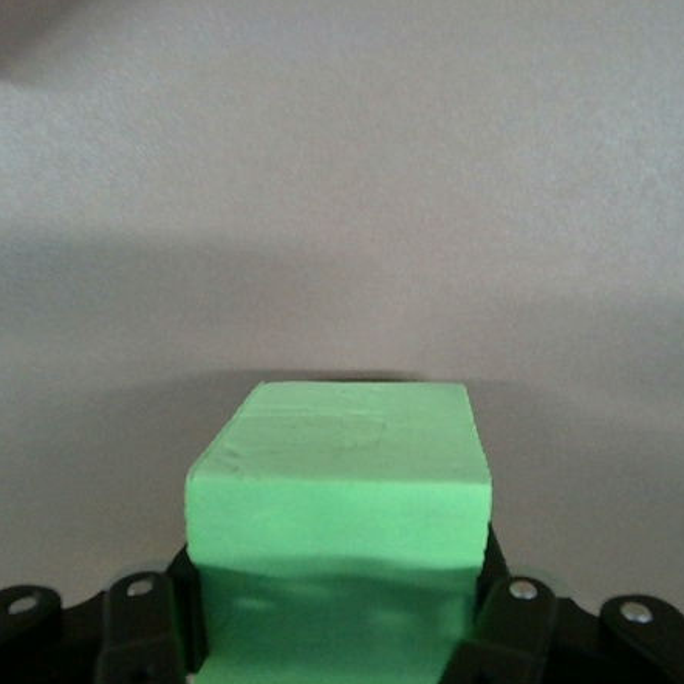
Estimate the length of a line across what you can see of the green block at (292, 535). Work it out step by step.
Actual span ≈ 6.3 cm
Edge pixels: (188, 535), (486, 535)
Span in the image = 486 − 188 = 298 px
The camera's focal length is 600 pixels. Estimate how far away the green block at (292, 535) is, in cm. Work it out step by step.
Distance = focal length × actual span / span in the image = 600 × 6.3 / 298 = 12.7 cm
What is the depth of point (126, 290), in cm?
19.1
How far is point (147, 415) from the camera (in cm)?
19.9
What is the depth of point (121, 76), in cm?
18.0
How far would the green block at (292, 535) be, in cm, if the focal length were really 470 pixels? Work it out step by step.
Distance = focal length × actual span / span in the image = 470 × 6.3 / 298 = 9.9 cm
